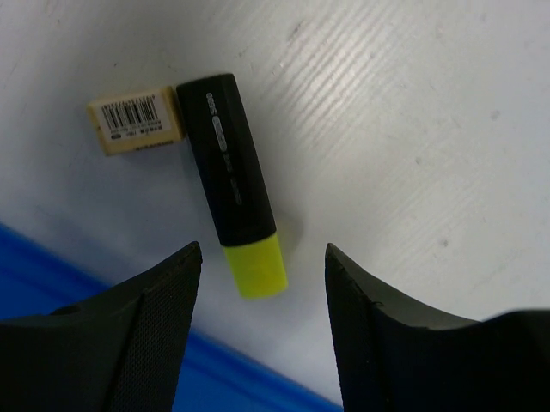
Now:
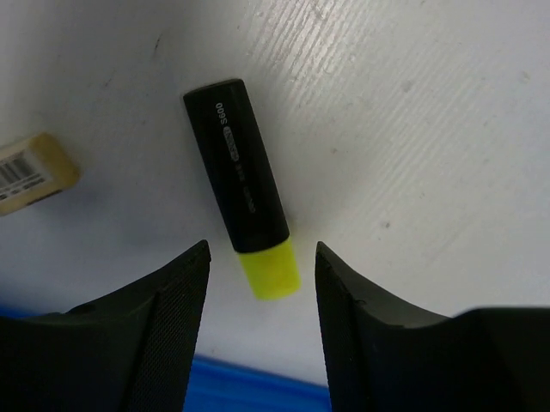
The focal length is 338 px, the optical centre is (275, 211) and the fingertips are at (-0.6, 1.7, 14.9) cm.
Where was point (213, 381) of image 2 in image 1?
[242, 375]
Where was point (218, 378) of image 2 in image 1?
[247, 373]
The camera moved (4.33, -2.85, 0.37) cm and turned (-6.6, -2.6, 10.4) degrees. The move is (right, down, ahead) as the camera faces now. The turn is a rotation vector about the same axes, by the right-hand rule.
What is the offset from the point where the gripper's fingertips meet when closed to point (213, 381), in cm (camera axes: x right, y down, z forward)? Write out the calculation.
In image 1: (242, 375)
Lens distortion: small
Without the rotation = (242, 375) rotated by (6.6, 2.6, -10.4) degrees = (284, 331)
Disparity in x = 284 − 213 = 71 px
Pixels from centre = 284 − 275 = 9 px
Depth = (focal length × move right − pixels from centre × move ahead) / disparity = (338 × 4.33 − 9 × 0.37) / 71 = (1463.54 − 3.33) / 71 = 1460.21 / 71 = 20.6 cm
Right of the camera = (x − centre x) × depth / focal length = (213 − 275) × 20.6 / 338 = -3.8 cm
Down from the camera = (y − centre y) × depth / focal length = (381 − 211) × 20.6 / 338 = 10.4 cm
From the fingertips = (right, down, depth) − fingertips = (-3.8, 10.4, 20.6) − (-0.6, 1.7, 14.9) = (-3.2, 8.7, 5.7) cm
If I closed now, would that point be between the fingertips? no
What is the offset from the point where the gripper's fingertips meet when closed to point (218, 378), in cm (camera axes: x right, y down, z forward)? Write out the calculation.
In image 1: (247, 373)
Lens distortion: small
Without the rotation = (247, 373) rotated by (6.6, 2.6, -10.4) degrees = (288, 328)
Disparity in x = 288 − 218 = 70 px
Pixels from centre = 288 − 275 = 13 px
Depth = (focal length × move right − pixels from centre × move ahead) / disparity = (338 × 4.33 − 13 × 0.37) / 70 = (1463.54 − 4.81) / 70 = 1458.73 / 70 = 20.8 cm
Right of the camera = (x − centre x) × depth / focal length = (218 − 275) × 20.8 / 338 = -3.5 cm
Down from the camera = (y − centre y) × depth / focal length = (378 − 211) × 20.8 / 338 = 10.3 cm
From the fingertips = (right, down, depth) − fingertips = (-3.5, 10.3, 20.8) − (-0.6, 1.7, 14.9) = (-2.9, 8.6, 5.9) cm
If I closed now, would that point be between the fingertips? no
